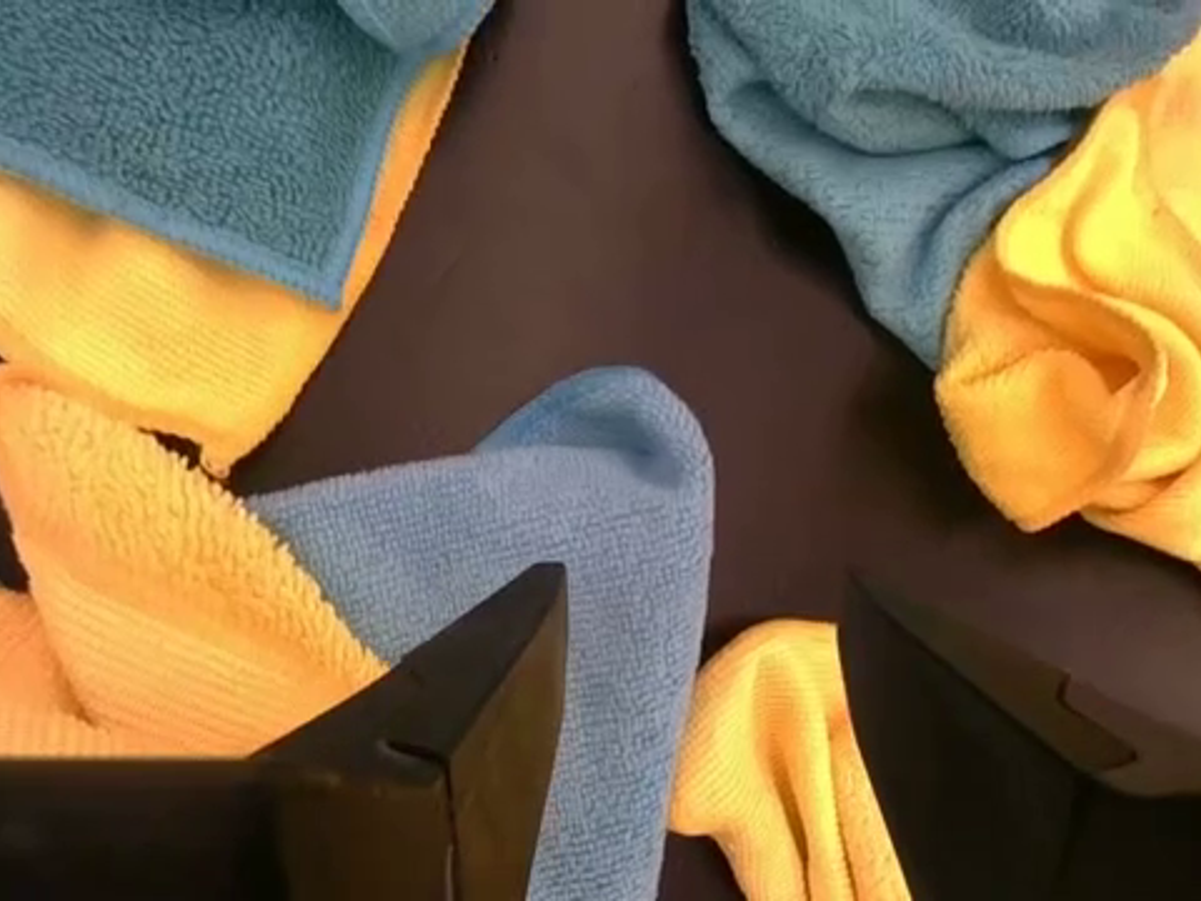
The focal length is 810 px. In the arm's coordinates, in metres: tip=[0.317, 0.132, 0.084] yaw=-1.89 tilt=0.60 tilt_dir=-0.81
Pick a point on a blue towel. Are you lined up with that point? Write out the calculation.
Blue towel: at (581, 504)
Spot straight below the gripper: (599, 590)
Error right in the picture ≈ -0.004 m
Error up in the picture ≈ 0.018 m
Picture right, in the arm's axes = (cos(yaw), sin(yaw)) = (cos(-1.89), sin(-1.89)) = (-0.314, -0.949)
Picture up, in the arm's axes = (-sin(yaw), cos(yaw)) = (0.949, -0.314)
Move = error right × picture right + error up × picture up = -0.004 × (-0.314, -0.949) + 0.018 × (0.949, -0.314) = (0.018, -0.002) m
Goal = tip + move = (0.317, 0.132) + (0.018, -0.002) = (0.335, 0.130) m
Length of the move = √(0.018² + (-0.002)²) = 0.018 m
Lined up (within 0.02 m)? 0.018 < 0.02, so yes
